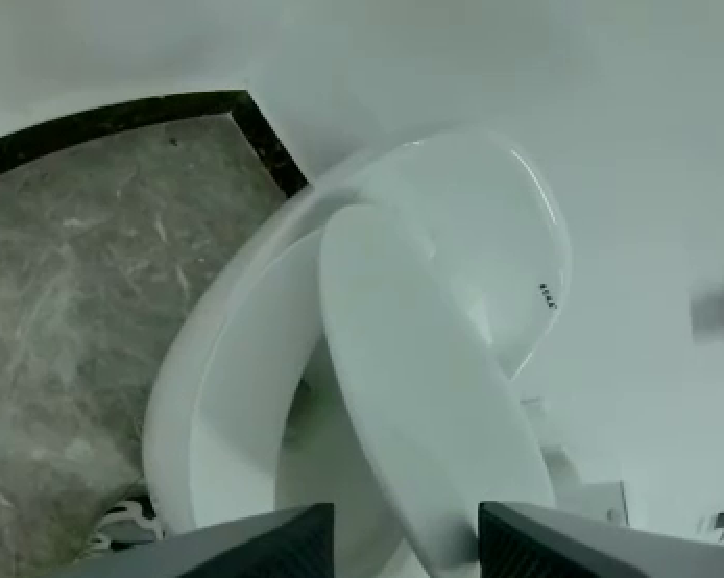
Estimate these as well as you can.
A straight line from the bowl at pixel (218, 401) to point (213, 437) would be 24 millimeters long.
Point (656, 491) is at a depth of 740 millimeters.
In terms of distance to the camera, between the bowl at pixel (218, 401) and point (583, 351) the larger belongs to point (583, 351).
From where the picture was taken, point (614, 453) is about 784 millimeters away.
Along the optical axis, point (681, 247) is offset behind point (213, 437) by 323 millimeters.
Along the camera's viewing axis, point (299, 270) is 294 millimeters out.
Relative to the camera, point (537, 155) sits at a depth of 616 millimeters.
Taking depth into account, point (681, 247) and point (299, 270) are 805 millimeters apart.
